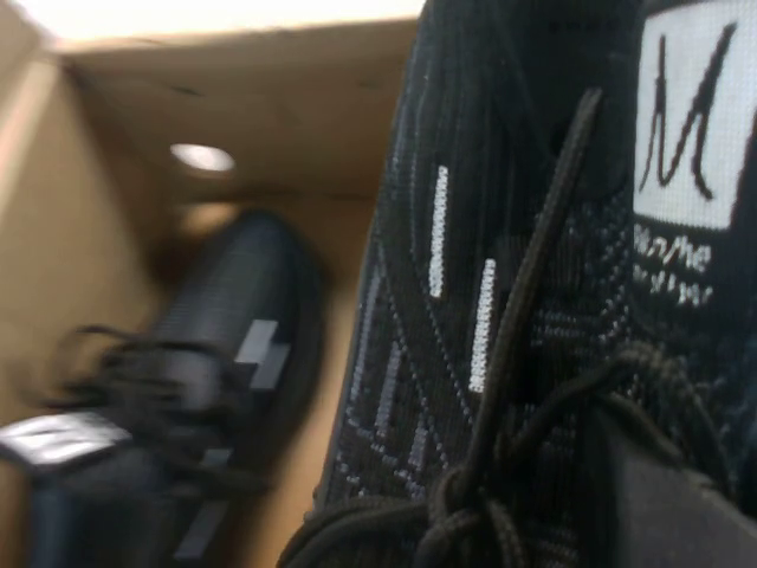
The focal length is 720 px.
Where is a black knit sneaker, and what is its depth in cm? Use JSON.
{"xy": [154, 443], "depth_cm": 28.2}
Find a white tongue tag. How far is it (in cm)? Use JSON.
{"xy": [45, 443], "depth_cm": 25.0}
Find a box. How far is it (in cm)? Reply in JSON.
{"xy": [107, 218], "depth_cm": 37.9}
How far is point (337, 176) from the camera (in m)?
0.394
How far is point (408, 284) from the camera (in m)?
0.142
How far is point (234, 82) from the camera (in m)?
0.338
